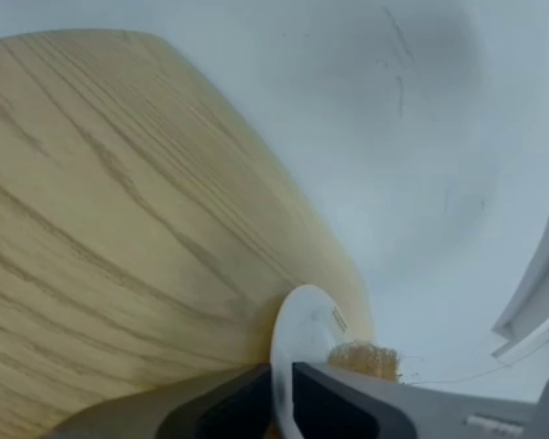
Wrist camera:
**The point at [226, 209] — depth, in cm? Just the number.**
15.2

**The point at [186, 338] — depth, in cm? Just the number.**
8.0

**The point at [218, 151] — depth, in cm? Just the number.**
18.0

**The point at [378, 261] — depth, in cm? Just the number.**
44.9

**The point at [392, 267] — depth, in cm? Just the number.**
45.9

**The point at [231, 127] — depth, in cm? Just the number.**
22.6

